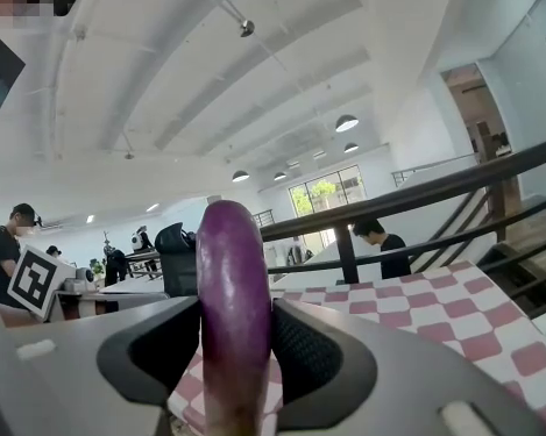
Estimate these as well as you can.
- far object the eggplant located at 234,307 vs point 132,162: Point 132,162
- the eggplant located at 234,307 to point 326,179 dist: 6.74 meters
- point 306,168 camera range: 6.45 meters
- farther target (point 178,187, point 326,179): Point 326,179
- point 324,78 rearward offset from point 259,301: 3.39 meters
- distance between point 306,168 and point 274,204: 1.80 meters
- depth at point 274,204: 6.65 meters
